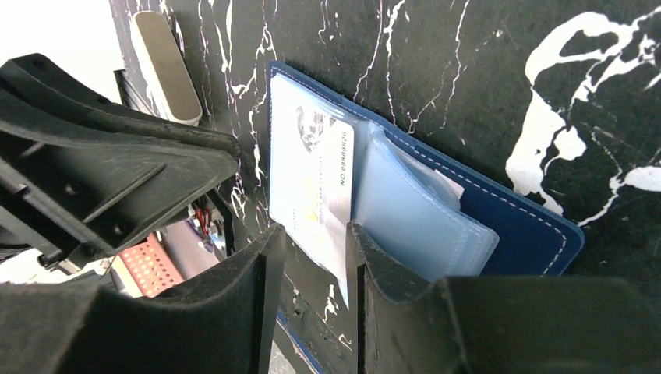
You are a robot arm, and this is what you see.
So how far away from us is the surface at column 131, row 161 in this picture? 16.4 cm.
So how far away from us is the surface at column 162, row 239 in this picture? 76.9 cm.
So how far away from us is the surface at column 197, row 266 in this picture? 56.5 cm.
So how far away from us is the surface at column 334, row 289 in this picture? 21.6 cm.
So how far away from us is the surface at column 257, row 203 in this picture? 27.1 cm.
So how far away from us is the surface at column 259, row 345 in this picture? 10.2 cm.
